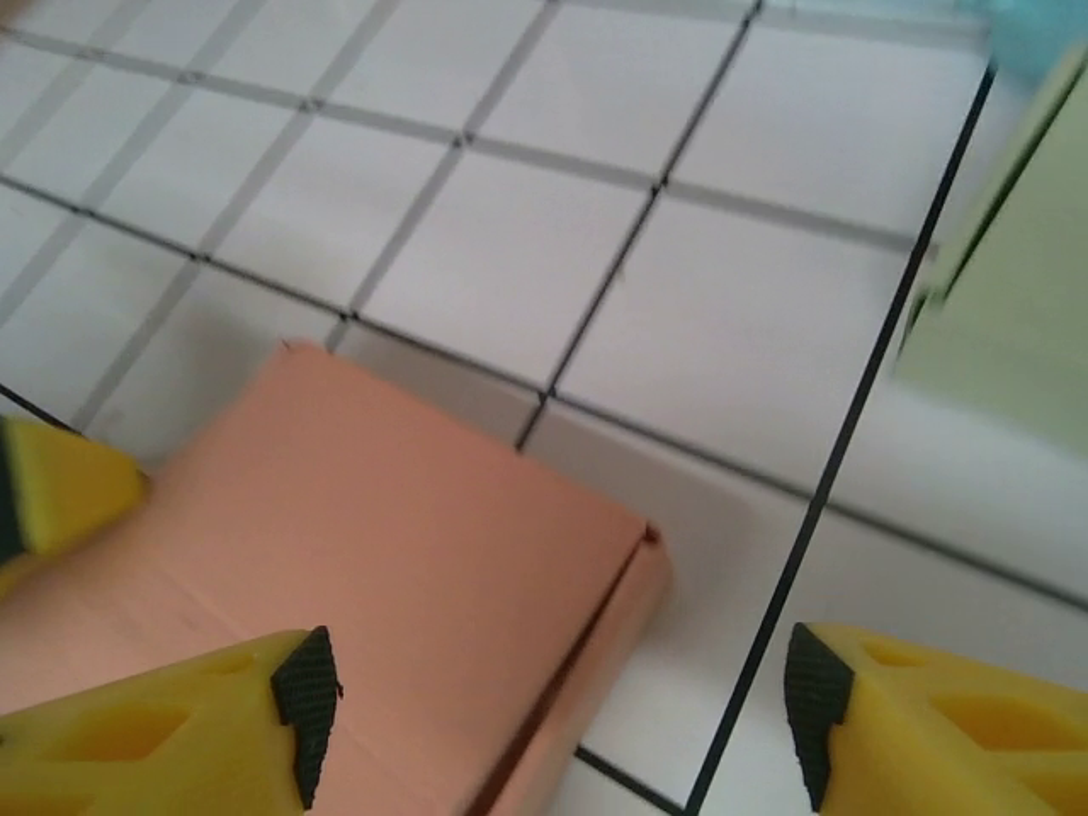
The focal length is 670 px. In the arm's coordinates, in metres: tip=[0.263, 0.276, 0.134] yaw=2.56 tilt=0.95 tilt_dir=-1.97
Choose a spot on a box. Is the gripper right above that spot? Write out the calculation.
Box: at (485, 594)
Spot straight below the gripper: (661, 708)
Gap right in the picture ~ -0.038 m
Gap up in the picture ~ 0.027 m
Picture right, in the arm's axes = (cos(yaw), sin(yaw)) = (cos(2.56), sin(2.56)) = (-0.836, 0.549)
Picture up, in the arm's axes = (-sin(yaw), cos(yaw)) = (-0.549, -0.836)
Move = gap right * picture right + gap up * picture up = -0.038 * (-0.836, 0.549) + 0.027 * (-0.549, -0.836) = (0.017, -0.043) m
Target = tip + move = (0.263, 0.276) + (0.017, -0.043) = (0.280, 0.233) m
Length of the move = sqrt(0.017**2 + (-0.043)**2) = 0.046 m
Lined up (within 0.02 m)? 0.046 >= 0.02, so no
